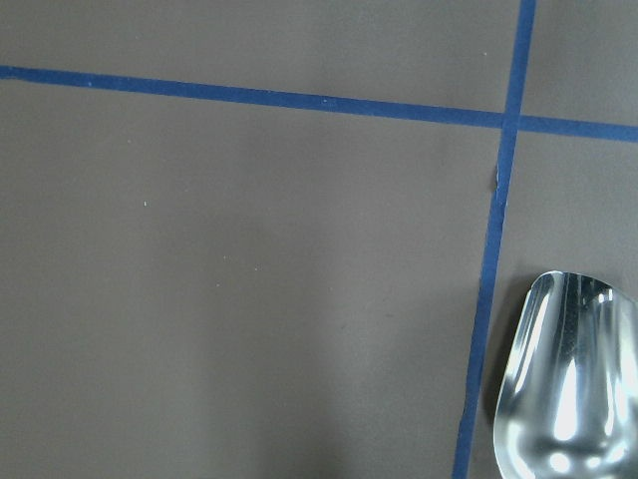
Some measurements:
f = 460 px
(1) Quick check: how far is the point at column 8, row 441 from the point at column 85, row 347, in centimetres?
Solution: About 9.7 centimeters apart.
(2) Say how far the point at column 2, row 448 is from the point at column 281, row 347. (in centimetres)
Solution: Just about 22.7 centimeters.
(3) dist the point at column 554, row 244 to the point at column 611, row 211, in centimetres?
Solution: 4.2 centimeters
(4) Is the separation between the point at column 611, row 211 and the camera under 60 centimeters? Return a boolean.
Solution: true
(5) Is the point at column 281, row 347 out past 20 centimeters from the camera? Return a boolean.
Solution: true
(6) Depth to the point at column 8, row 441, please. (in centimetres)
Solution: About 34.3 centimeters from the camera.
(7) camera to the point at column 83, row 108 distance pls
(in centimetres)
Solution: Approximately 32.1 centimeters.
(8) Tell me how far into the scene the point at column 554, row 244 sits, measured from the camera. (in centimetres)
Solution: Looks like 30.6 centimeters.
